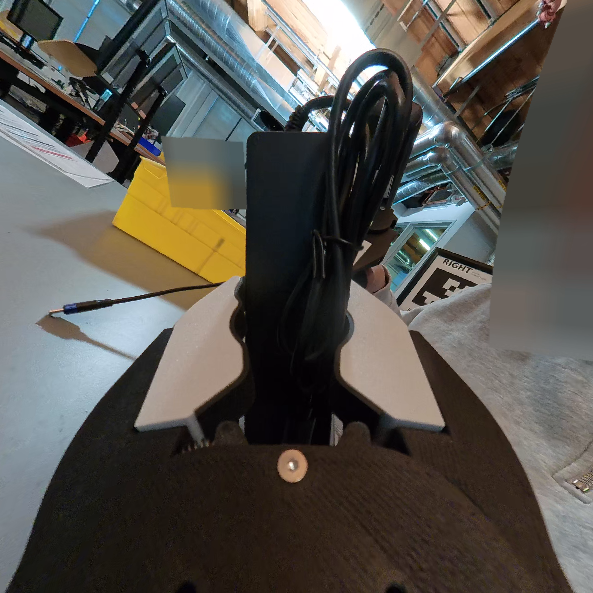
(1) Estimate how far from the lens pixel [449, 101] is. Answer in a sentence.
Solution: It's 104.1 inches away.
(2) How much distance separates the camera from pixel [308, 134]? Tell me briefly.
Solution: About 3.7 inches.
(3) For the grey table near [64, 244] and the black USB hub near [282, 205], which is farther from the camera? Tell me briefly.
Solution: The grey table.
(4) camera distance: the blue collar near [72, 309] less than the yellow bin near [179, 231]? (yes/no)
Solution: Yes.
(5) Please tell me the depth of pixel [336, 31] as seen from the camera. Tell me briefly.
Solution: Roughly 87.7 inches from the viewpoint.
(6) what is distance of pixel [144, 360] to the camera
Tell me briefly.
Solution: Somewhere near 3.1 inches.
(7) Check: pixel [112, 337] nearer than 3 inches to camera? (yes/no)
Solution: No.
